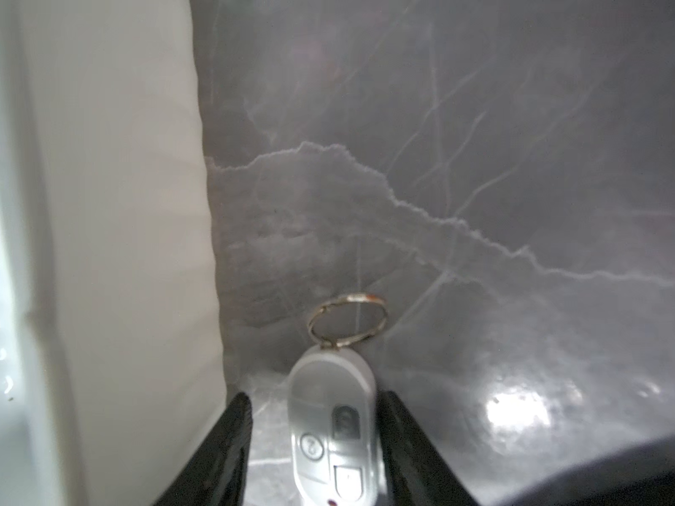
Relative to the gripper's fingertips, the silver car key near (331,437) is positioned 8 millimeters right, 0 millimeters down and 9 millimeters back.
